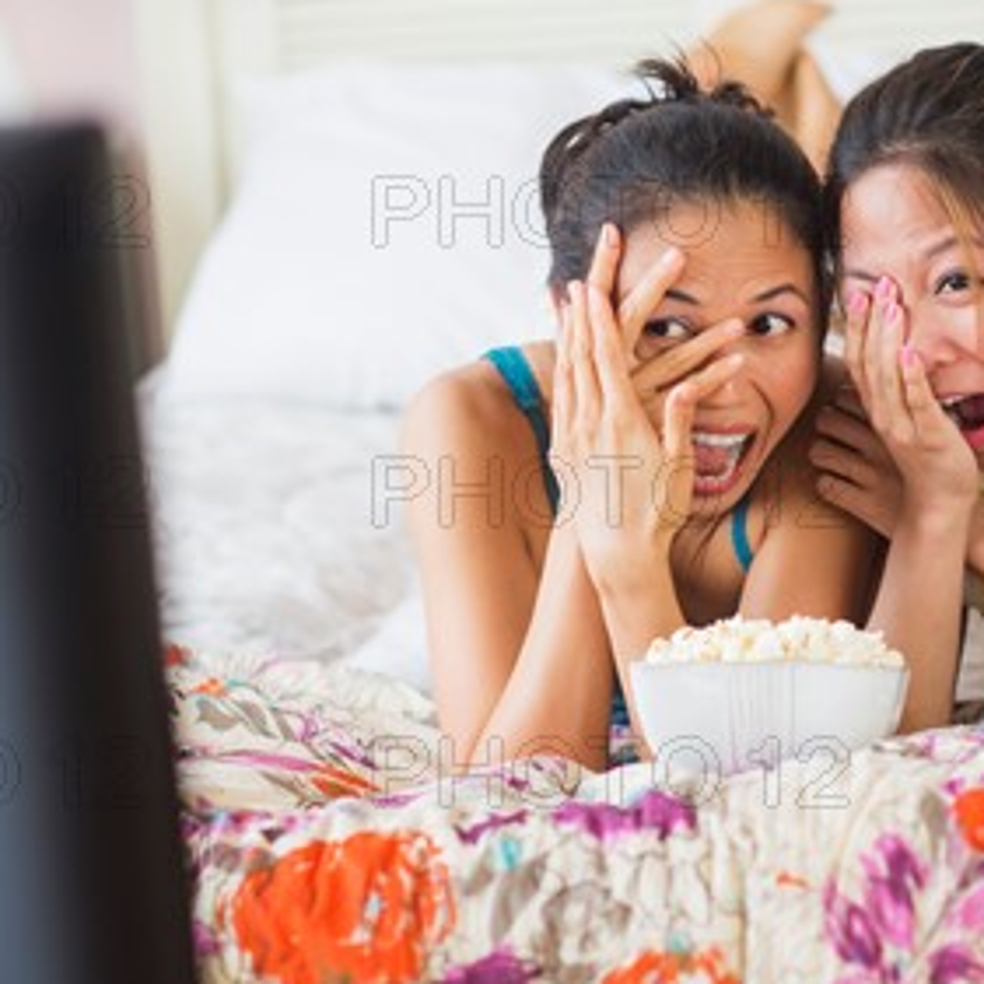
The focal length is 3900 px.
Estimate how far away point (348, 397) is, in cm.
341.8
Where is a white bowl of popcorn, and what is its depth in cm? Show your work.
Pixel: (765, 691)
Edges: (635, 702), (908, 677)
Size in the image = sqrt((908 - 635)^2 + (702 - 677)^2) = 274 px
True size: about 15.2 cm
Distance = focal length * true size / size in the image = 3900 * 15.2 / 274 = 216.4 cm
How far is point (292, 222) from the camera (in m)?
3.53
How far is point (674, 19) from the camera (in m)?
3.73
